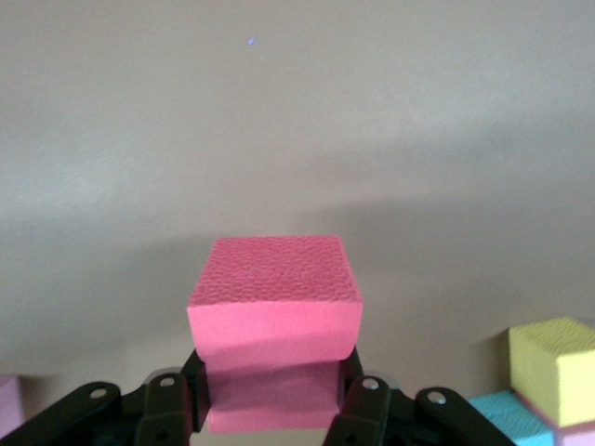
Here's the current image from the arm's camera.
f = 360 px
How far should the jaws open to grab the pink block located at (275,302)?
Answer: 57 millimeters
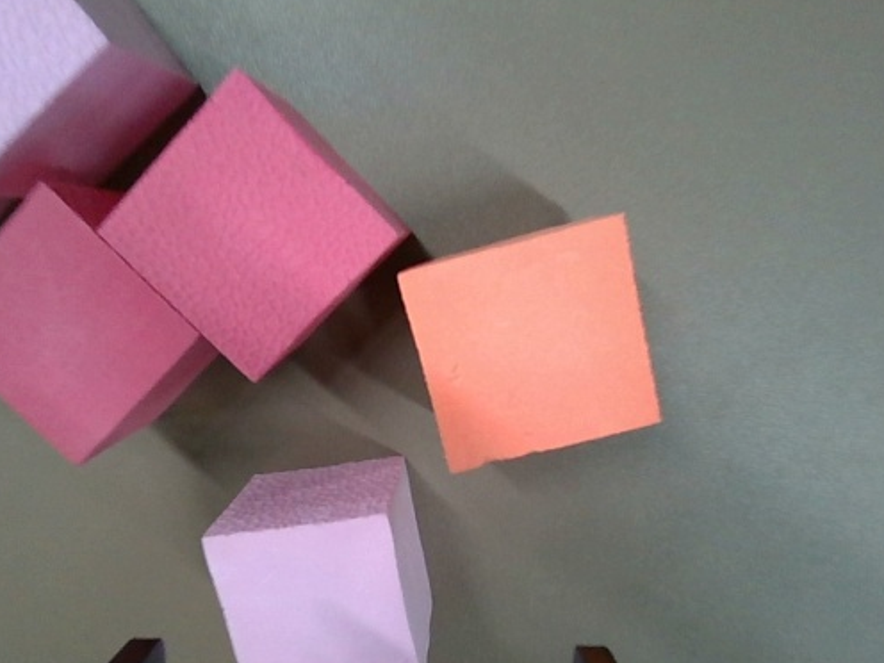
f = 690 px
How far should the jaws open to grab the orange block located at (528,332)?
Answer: 60 millimeters
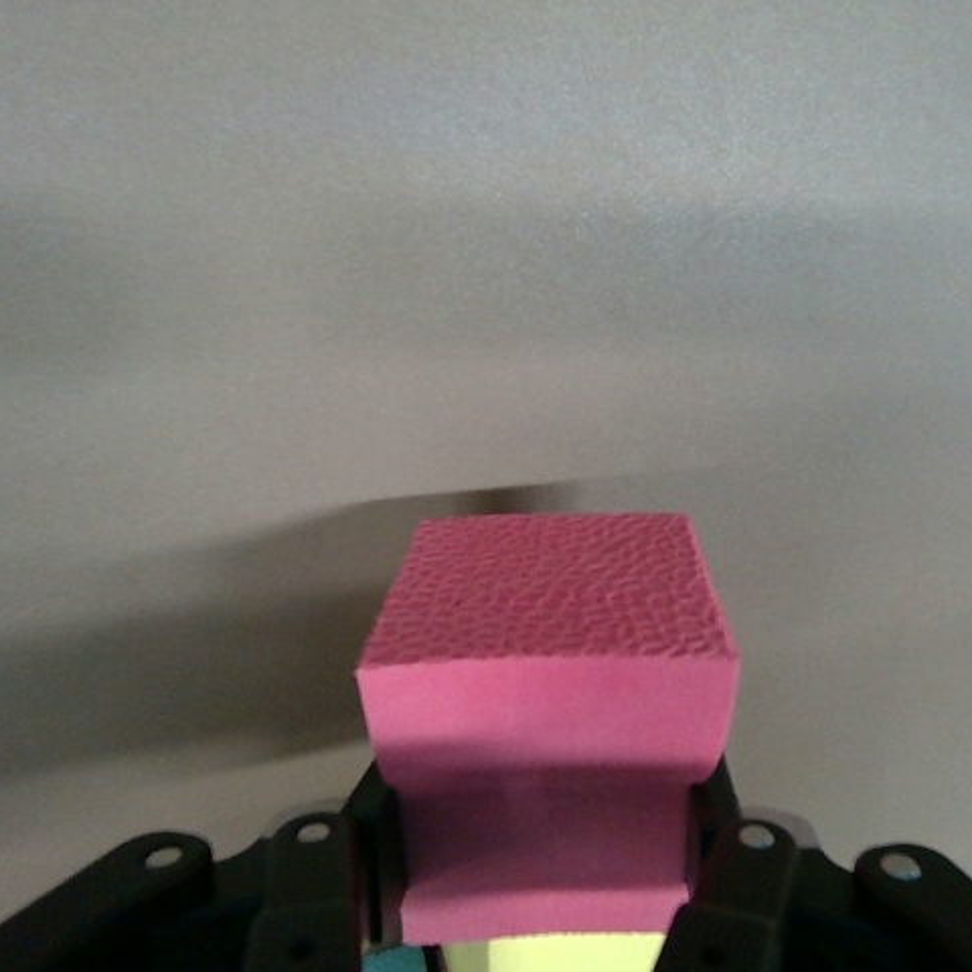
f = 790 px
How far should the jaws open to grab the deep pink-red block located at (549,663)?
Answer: 57 millimeters
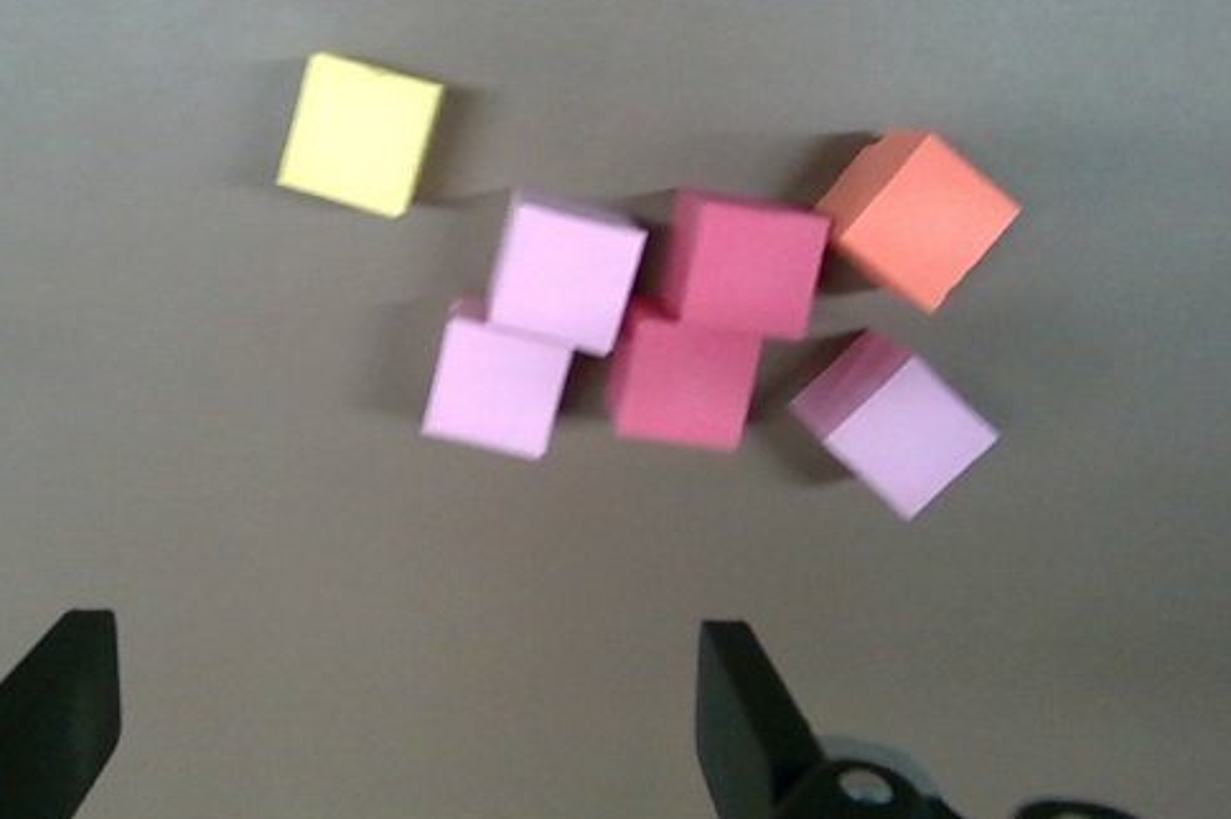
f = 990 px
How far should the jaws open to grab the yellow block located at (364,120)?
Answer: 62 millimeters
